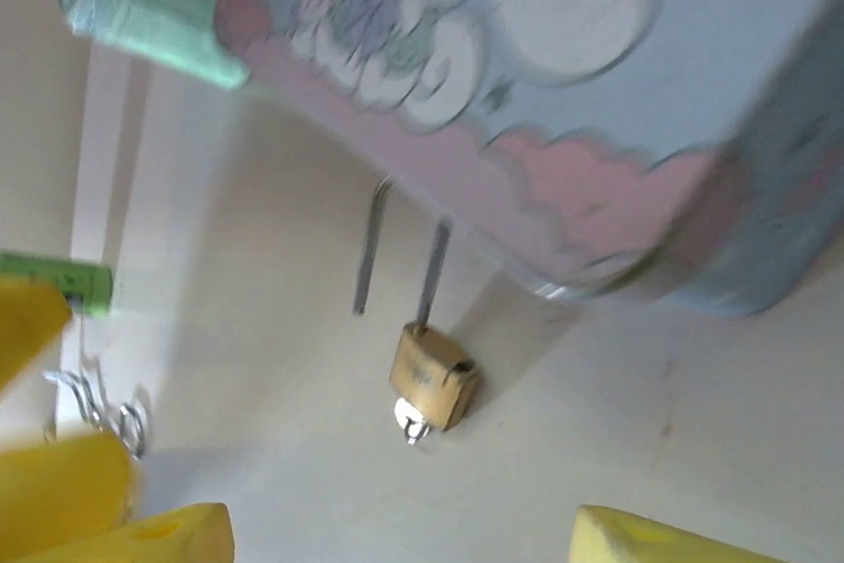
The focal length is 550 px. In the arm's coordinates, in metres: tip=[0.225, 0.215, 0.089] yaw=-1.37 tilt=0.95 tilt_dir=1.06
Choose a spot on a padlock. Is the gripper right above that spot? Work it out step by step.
Padlock: at (435, 377)
Going straight down, the gripper lands at: (617, 479)
Error right in the picture ~ -0.053 m
Error up in the picture ~ 0.027 m
Picture right, in the arm's axes = (cos(yaw), sin(yaw)) = (cos(-1.37), sin(-1.37)) = (0.199, -0.980)
Picture up, in the arm's axes = (-sin(yaw), cos(yaw)) = (0.980, 0.199)
Move = error right * picture right + error up * picture up = -0.053 * (0.199, -0.980) + 0.027 * (0.980, 0.199) = (0.016, 0.057) m
Target = tip + move = (0.225, 0.215) + (0.016, 0.057) = (0.241, 0.272) m
Distance to move = sqrt(0.016**2 + 0.057**2) = 0.059 m
Lined up (within 0.02 m)? 0.059 >= 0.02, so no
